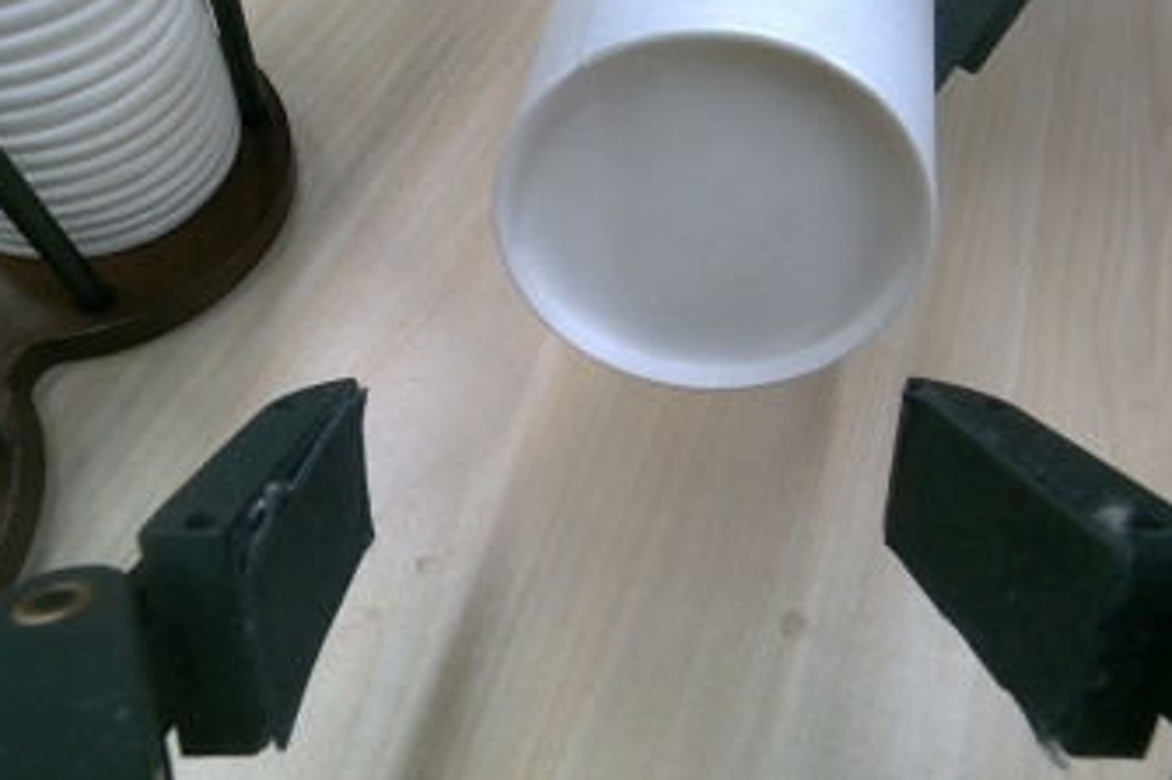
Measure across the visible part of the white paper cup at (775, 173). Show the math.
Physical size: about 4.9 cm
Edge pixels: (502, 173), (932, 173)
Apparent size = 932 - 502 = 430 px
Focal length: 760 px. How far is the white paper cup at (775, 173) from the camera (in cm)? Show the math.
Depth = focal length * physical size / apparent size = 760 * 4.9 / 430 = 8.7 cm
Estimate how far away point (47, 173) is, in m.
0.154
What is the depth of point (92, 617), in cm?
6.0
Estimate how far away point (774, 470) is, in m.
0.189
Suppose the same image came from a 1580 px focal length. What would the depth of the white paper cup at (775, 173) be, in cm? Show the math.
Depth = focal length * physical size / apparent size = 1580 * 4.9 / 430 = 18.0 cm
